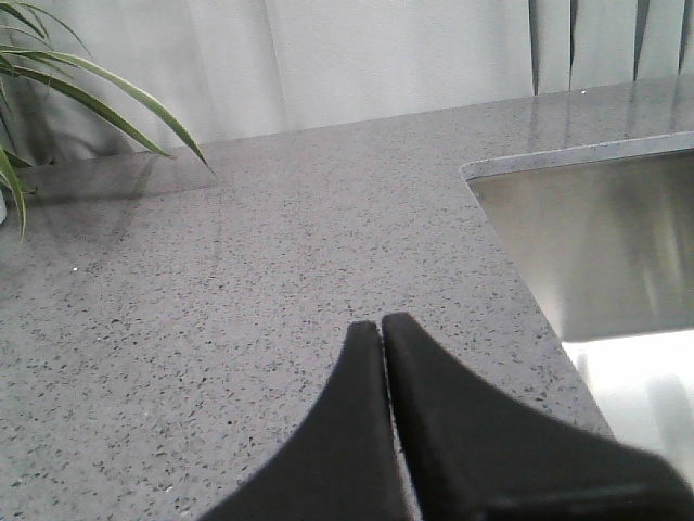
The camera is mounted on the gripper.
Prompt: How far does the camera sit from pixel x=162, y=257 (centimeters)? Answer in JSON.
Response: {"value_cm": 39.4}

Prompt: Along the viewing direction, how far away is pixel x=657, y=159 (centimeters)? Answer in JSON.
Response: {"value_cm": 45.2}

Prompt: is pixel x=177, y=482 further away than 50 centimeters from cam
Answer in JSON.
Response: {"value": false}

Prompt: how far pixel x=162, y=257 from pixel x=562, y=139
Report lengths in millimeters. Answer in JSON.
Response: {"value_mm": 357}

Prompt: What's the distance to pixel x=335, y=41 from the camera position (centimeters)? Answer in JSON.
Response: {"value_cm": 58.7}

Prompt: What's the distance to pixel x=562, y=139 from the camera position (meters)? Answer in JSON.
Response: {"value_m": 0.479}

